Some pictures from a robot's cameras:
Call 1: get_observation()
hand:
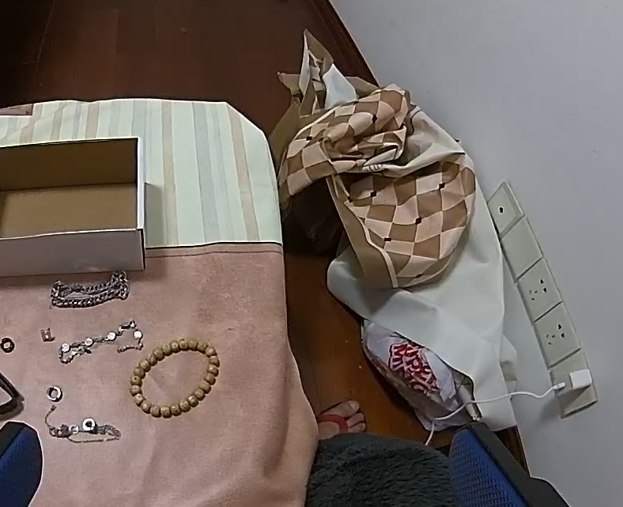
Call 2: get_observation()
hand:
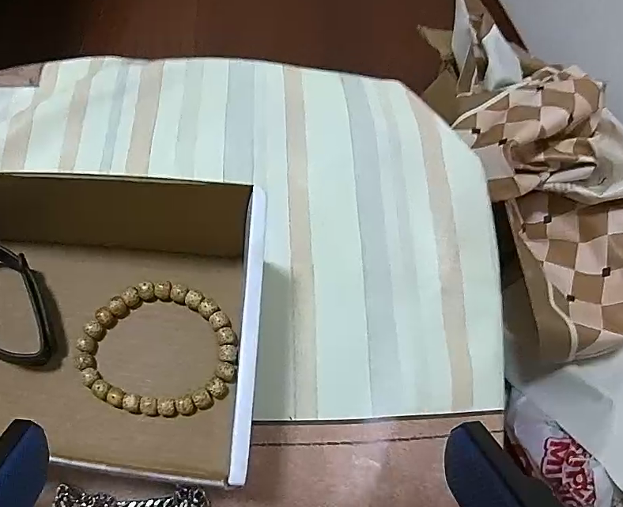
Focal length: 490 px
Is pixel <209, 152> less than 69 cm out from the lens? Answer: Yes
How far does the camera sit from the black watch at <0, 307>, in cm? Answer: 22.4
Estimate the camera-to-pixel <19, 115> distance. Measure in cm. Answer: 27.5
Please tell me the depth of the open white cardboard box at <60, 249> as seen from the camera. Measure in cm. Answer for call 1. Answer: 40.3
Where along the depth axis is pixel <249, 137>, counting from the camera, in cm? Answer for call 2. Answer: 29.4
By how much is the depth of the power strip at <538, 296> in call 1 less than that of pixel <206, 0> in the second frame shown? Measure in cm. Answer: 19.1
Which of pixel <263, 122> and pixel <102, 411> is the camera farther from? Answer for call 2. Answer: pixel <263, 122>
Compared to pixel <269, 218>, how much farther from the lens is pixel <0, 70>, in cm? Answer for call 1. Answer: 64.8
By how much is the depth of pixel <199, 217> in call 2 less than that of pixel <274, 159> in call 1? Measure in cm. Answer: 87.5
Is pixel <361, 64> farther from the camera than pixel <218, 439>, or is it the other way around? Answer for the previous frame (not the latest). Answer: pixel <361, 64>
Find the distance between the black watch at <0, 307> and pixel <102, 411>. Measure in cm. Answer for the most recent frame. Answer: 8.3
